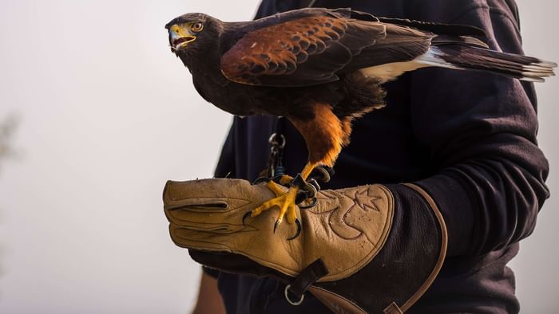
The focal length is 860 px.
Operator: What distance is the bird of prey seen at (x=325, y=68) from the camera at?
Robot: Approximately 108.1 cm.
